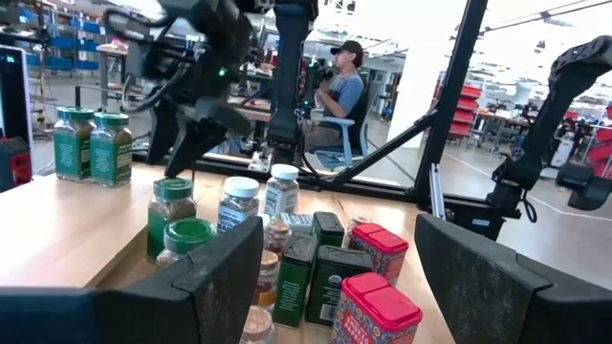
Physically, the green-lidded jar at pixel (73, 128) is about 0.108 m in length.
